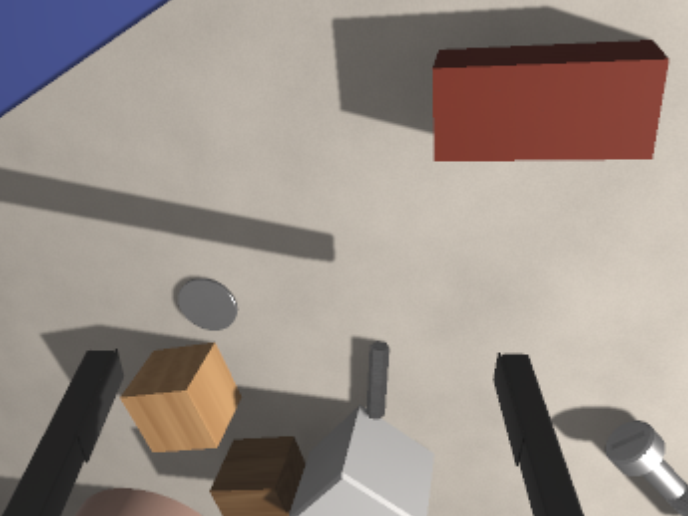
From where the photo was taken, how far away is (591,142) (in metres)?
0.168

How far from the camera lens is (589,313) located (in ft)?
0.711

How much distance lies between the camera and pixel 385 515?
0.760ft

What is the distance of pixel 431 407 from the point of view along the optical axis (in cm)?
25.1

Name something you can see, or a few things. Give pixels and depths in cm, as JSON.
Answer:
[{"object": "block", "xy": [549, 102], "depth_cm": 16.6}, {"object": "bolt", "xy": [647, 459], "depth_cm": 22.0}, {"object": "coin", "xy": [208, 303], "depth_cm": 24.5}, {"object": "cube", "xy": [182, 397], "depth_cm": 23.5}]

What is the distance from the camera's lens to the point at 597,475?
0.252 m

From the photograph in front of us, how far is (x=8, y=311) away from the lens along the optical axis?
0.891 feet

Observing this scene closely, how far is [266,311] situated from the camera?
0.244 metres

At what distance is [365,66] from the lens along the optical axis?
0.192m

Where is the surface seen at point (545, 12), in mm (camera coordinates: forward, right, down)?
(175, 53, -64)
